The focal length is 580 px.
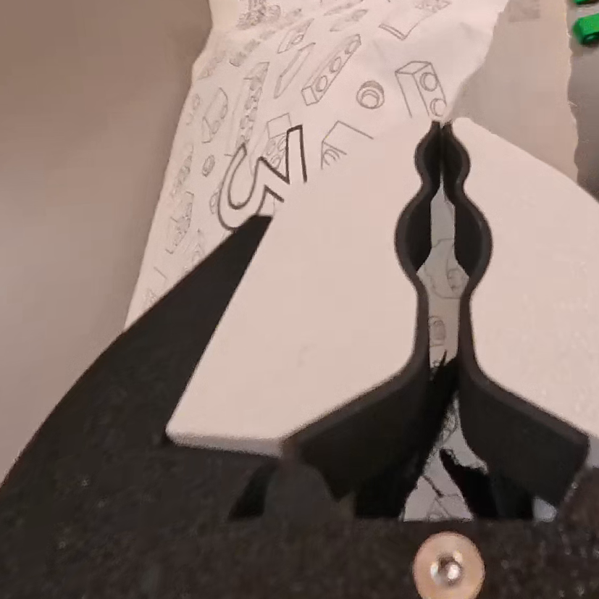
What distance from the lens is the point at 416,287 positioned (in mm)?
83

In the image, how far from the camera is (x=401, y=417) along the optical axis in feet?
0.245

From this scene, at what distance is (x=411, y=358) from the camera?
7.4cm

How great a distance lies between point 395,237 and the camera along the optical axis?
9.1 cm

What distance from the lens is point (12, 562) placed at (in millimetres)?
68

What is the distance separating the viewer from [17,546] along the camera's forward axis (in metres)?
0.069

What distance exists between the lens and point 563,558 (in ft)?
0.173
